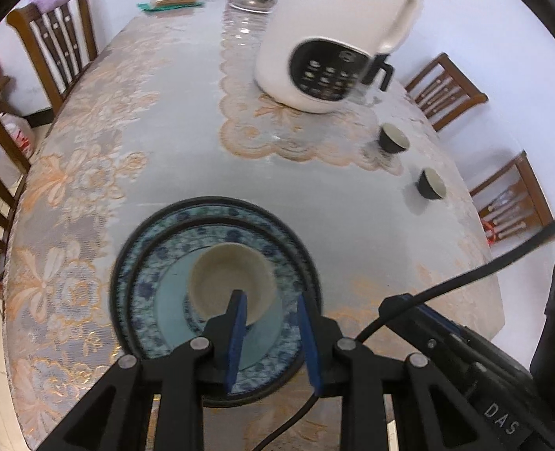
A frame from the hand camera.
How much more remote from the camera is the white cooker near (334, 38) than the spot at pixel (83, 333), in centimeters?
7.5 centimeters
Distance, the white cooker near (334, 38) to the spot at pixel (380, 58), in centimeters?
29.8 centimeters
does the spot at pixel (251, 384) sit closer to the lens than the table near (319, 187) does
yes
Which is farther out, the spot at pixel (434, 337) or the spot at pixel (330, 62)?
the spot at pixel (330, 62)
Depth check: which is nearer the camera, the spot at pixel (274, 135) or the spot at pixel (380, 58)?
the spot at pixel (274, 135)
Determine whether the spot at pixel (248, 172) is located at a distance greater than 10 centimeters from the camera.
yes
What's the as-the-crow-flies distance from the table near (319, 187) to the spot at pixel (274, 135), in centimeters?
9.0 centimeters
